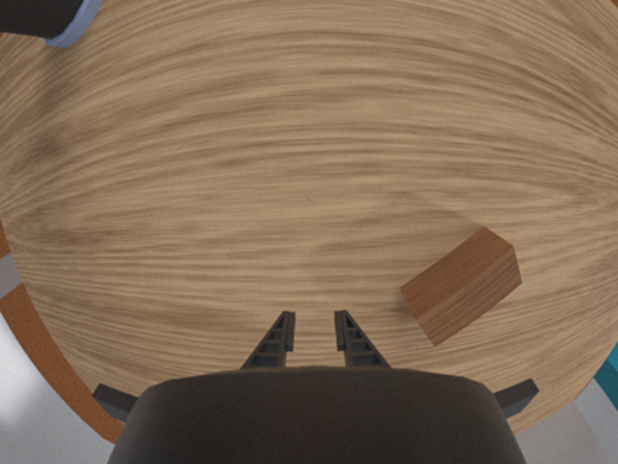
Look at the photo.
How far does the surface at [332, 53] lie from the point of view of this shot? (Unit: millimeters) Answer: Its depth is about 144mm.
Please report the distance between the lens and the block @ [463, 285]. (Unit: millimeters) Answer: That's 159mm.
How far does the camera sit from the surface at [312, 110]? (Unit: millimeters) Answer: 160mm.
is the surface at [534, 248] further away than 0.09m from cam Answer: yes
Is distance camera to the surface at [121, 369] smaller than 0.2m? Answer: no
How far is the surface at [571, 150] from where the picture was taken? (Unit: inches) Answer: The surface at [571, 150] sits about 6.0in away.
